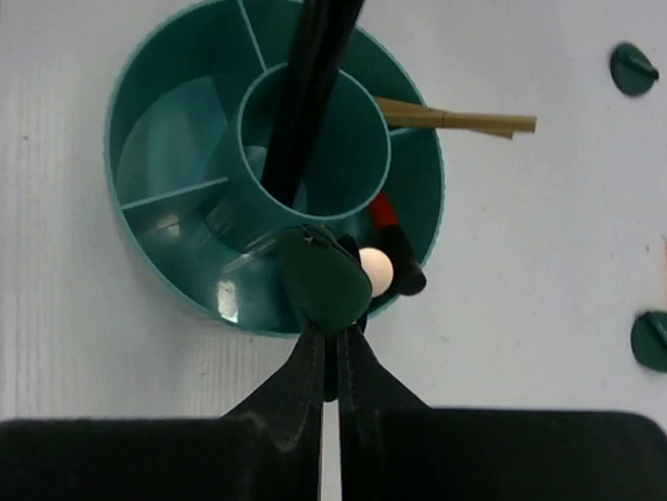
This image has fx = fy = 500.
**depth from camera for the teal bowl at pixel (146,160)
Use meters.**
0.249

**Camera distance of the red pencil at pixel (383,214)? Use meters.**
0.243

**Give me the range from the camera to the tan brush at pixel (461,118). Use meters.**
0.223

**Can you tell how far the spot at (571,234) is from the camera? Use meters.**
0.397

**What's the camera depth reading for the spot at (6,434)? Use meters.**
0.034

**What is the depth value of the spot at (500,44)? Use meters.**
0.395

